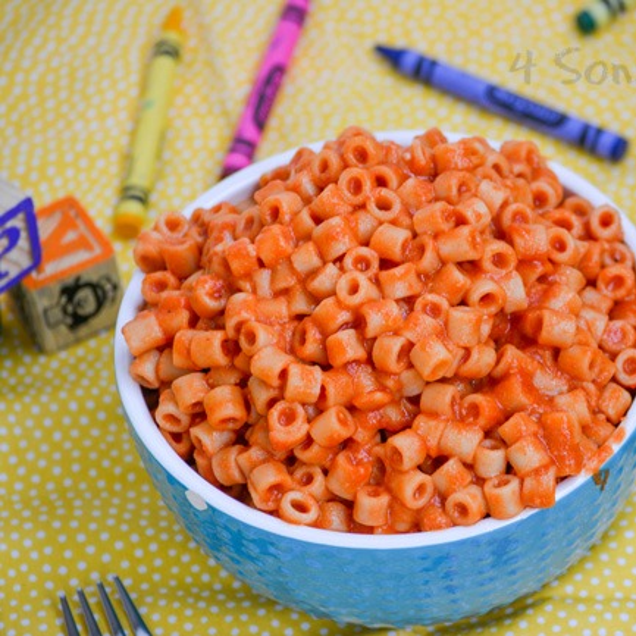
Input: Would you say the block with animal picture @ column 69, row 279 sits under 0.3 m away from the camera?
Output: No.
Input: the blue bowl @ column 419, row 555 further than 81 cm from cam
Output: No.
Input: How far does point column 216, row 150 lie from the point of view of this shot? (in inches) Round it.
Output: 26 in.
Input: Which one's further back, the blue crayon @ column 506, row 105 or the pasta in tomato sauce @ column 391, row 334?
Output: The blue crayon.
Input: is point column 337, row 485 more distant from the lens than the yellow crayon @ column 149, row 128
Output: No.
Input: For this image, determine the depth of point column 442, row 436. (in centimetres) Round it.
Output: 49 cm.
